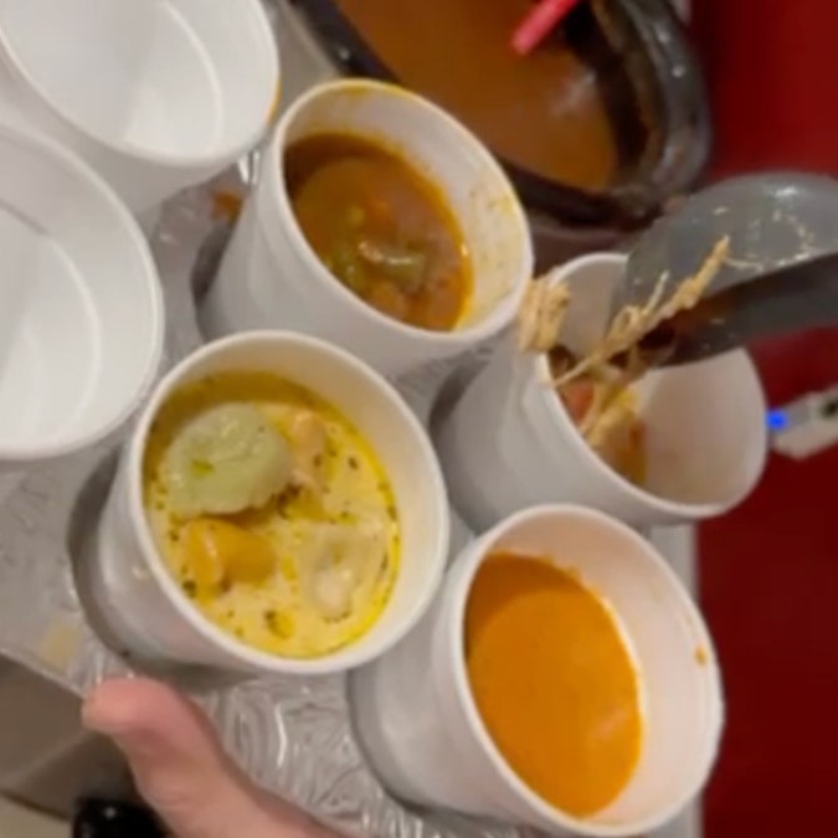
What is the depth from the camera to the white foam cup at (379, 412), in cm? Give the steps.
Opposite edges: (83, 546), (448, 546)
True size across the line of sight ≈ 12.0 cm
Size in pixels = 448 - 83 = 365 px
Focal length ≈ 1830 px
Depth = focal length * true size / size in pixels = 1830 * 12.0 / 365 = 60.2 cm
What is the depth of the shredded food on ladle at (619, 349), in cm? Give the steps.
Opposite edges: (725, 237), (632, 481)
True size across the line of sight ≈ 9.4 cm
Size in pixels = sqrt((725 - 632)^2 + (481 - 237)^2) = 261 px
Depth = focal length * true size / size in pixels = 1830 * 9.4 / 261 = 65.9 cm
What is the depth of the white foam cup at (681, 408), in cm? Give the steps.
Opposite edges: (432, 418), (765, 418)
True size across the line of sight ≈ 12.4 cm
Size in pixels = 765 - 432 = 333 px
Depth = focal length * true size / size in pixels = 1830 * 12.4 / 333 = 68.1 cm
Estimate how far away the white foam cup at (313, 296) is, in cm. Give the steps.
Opposite edges: (217, 267), (532, 267)
True size across the line of sight ≈ 11.4 cm
Size in pixels = 532 - 217 = 315 px
Depth = focal length * true size / size in pixels = 1830 * 11.4 / 315 = 66.2 cm
